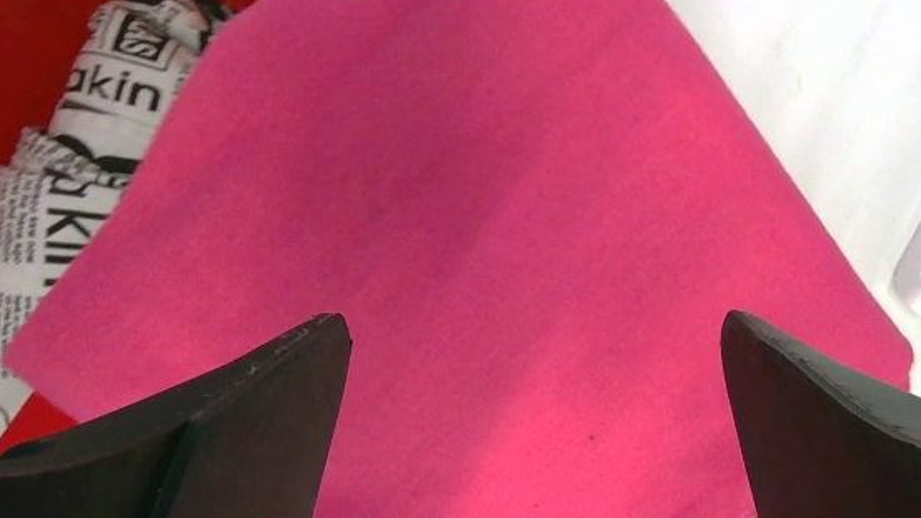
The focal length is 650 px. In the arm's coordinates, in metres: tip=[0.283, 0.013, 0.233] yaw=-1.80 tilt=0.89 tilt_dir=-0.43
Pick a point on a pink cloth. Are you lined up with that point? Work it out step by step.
Pink cloth: pixel (488, 157)
Spot straight below the gripper: (476, 298)
Error right in the picture ~ 0.003 m
Error up in the picture ~ 0.049 m
Picture right, in the arm's axes = (cos(yaw), sin(yaw)) = (cos(-1.80), sin(-1.80)) = (-0.227, -0.974)
Picture up, in the arm's axes = (-sin(yaw), cos(yaw)) = (0.974, -0.227)
Move = error right * picture right + error up * picture up = 0.003 * (-0.227, -0.974) + 0.049 * (0.974, -0.227) = (0.047, -0.014) m
Target = tip + move = (0.283, 0.013) + (0.047, -0.014) = (0.330, -0.001) m
Length of the move = sqrt(0.047**2 + (-0.014)**2) = 0.049 m
Lined up (within 0.02 m)? 0.049 >= 0.02, so no
